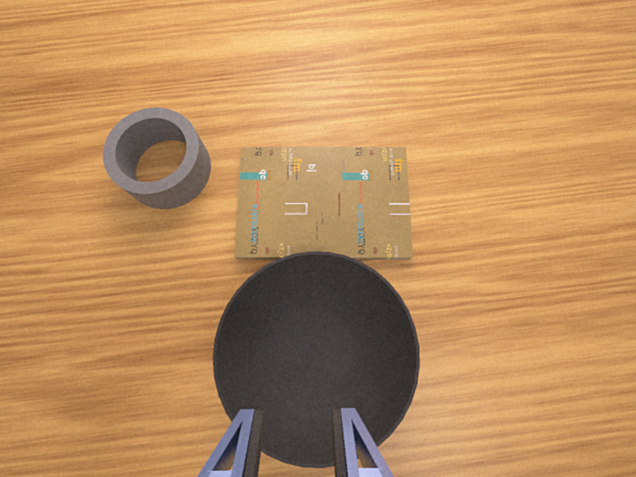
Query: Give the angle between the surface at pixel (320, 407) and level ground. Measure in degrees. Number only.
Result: 36
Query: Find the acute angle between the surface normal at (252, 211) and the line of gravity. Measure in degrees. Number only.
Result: 0
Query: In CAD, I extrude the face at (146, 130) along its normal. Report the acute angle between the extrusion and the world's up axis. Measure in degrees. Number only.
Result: 90
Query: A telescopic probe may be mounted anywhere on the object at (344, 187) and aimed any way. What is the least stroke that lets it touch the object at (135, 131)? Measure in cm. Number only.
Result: 4
